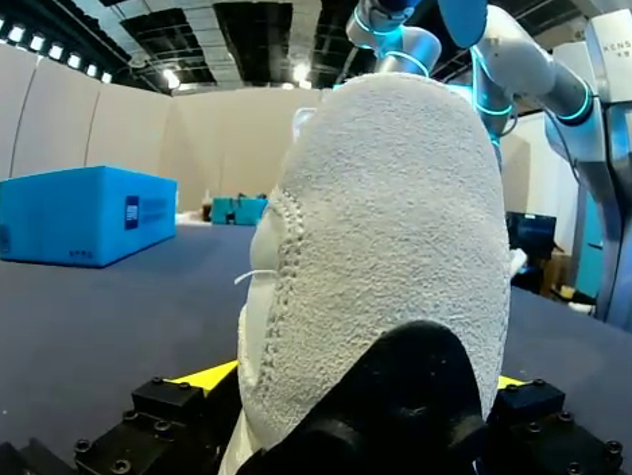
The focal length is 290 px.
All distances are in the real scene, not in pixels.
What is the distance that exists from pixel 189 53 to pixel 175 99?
3583 mm

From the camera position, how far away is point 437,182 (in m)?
0.061

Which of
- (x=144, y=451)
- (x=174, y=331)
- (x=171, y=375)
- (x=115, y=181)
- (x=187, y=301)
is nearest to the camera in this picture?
(x=144, y=451)

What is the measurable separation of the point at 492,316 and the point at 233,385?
0.085 m

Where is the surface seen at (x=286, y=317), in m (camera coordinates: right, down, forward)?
(-0.007, 0.018, 0.062)

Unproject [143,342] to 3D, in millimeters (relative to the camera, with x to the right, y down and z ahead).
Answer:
(-122, 68, 162)

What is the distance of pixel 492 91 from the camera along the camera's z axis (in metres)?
0.408

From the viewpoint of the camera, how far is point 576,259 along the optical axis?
5.527ft

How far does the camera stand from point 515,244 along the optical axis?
83.02 inches

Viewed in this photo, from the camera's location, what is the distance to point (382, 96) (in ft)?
0.217

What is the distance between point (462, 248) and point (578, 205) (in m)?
2.709

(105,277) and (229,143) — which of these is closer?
(105,277)

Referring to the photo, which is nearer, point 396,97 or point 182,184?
point 396,97

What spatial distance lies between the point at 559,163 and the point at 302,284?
10.440 ft

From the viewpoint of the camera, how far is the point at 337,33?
449.4 cm

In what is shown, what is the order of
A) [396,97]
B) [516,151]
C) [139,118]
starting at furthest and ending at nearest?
[516,151]
[139,118]
[396,97]

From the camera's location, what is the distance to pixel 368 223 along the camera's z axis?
0.197 feet

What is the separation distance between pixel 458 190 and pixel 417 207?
0.013 m

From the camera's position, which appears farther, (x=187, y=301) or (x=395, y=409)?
(x=187, y=301)

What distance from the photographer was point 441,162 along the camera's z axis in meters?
0.063

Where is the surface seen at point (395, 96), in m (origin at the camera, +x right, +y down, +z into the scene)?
(0.020, -0.037, 0.066)

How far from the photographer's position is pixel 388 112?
2.57 inches

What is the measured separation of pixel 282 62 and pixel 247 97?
3.800 m
